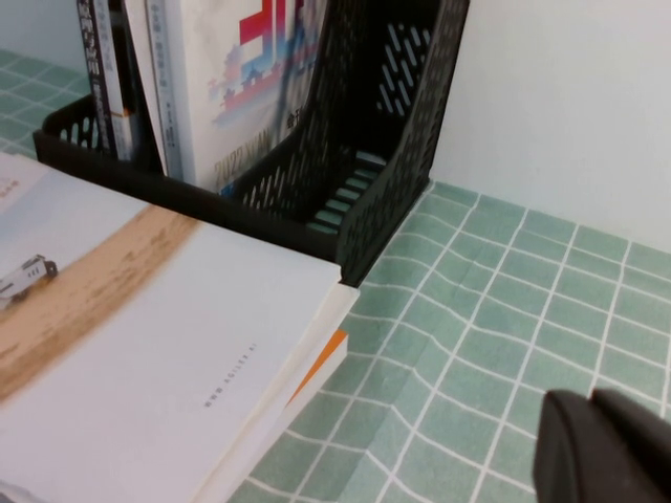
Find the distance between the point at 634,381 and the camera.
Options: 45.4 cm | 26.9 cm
45.4 cm
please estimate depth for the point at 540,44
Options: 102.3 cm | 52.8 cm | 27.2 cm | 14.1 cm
52.8 cm
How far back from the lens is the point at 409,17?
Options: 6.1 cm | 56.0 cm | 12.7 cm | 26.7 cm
56.0 cm
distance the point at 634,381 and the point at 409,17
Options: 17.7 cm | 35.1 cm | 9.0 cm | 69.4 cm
35.1 cm
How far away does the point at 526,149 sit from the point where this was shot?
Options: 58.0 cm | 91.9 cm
58.0 cm
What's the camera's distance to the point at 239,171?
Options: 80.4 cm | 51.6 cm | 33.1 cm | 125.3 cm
51.6 cm
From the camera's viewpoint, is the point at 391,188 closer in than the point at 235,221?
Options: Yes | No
No
